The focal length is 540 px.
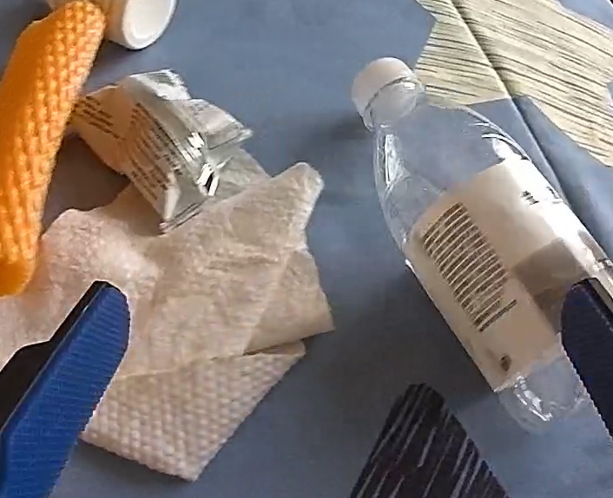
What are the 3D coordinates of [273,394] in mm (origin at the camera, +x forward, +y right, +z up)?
(198, -13, -55)

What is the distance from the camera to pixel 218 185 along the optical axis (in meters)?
0.230

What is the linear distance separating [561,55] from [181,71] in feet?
0.805

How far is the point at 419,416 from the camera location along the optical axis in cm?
19.8

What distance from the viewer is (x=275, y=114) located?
0.857ft

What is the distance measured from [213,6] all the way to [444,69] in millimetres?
145

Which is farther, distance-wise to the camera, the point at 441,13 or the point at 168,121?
the point at 441,13

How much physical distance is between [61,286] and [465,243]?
151 mm

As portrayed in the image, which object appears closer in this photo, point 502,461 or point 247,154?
point 502,461

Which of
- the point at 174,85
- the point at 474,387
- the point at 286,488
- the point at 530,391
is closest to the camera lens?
the point at 530,391

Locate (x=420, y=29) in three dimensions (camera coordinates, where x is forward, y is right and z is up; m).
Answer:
(0.305, 0.071, 0.134)

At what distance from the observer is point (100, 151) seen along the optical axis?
0.223 metres

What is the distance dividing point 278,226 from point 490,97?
15.5 cm

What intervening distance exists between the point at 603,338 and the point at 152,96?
0.191 metres

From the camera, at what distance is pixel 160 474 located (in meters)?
0.179

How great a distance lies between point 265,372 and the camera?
0.196 meters

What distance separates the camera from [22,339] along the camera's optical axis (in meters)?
0.190

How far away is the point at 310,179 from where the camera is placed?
0.722 feet

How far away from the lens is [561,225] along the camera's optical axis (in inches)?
6.24

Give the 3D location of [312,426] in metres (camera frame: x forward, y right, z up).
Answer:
(0.193, 0.001, -0.067)

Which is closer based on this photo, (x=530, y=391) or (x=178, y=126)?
(x=530, y=391)

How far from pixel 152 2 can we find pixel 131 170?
4.17 inches

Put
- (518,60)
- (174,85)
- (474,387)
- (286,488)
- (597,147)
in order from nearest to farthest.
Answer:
(286,488) < (474,387) < (174,85) < (597,147) < (518,60)
